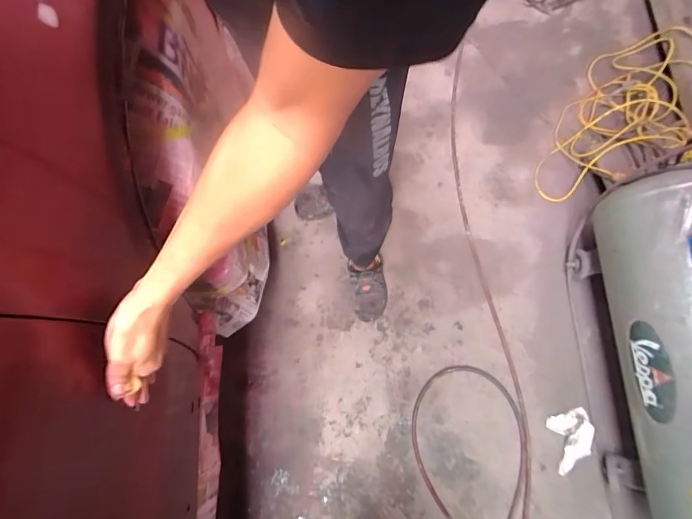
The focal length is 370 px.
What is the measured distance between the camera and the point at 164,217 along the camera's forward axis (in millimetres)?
599

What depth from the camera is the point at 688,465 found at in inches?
30.11

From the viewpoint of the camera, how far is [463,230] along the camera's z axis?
3.944 ft

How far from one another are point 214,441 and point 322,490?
397 mm

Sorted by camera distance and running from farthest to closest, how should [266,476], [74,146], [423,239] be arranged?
[423,239]
[266,476]
[74,146]

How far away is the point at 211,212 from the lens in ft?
1.13

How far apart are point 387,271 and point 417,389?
14.94 inches

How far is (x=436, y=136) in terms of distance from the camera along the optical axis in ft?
4.31

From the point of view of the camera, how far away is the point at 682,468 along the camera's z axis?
774 millimetres

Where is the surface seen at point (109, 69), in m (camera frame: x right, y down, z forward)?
(-0.281, -0.227, 0.445)

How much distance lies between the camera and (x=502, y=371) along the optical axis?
111.6cm

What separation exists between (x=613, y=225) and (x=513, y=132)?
1.822ft

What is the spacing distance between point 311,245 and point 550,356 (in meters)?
0.82

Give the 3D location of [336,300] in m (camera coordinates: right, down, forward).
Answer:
(-0.028, 0.129, 1.178)

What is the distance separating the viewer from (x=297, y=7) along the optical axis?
8.45 inches

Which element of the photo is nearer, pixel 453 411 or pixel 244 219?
pixel 244 219

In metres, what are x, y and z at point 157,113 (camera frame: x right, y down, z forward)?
(-0.295, -0.228, 0.585)

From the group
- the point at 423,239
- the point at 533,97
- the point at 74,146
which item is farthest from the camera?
the point at 533,97

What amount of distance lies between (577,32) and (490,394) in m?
1.38

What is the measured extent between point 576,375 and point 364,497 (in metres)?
0.71

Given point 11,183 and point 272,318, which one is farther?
point 272,318

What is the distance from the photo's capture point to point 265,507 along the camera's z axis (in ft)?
3.39

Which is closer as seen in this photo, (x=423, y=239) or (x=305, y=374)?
(x=305, y=374)
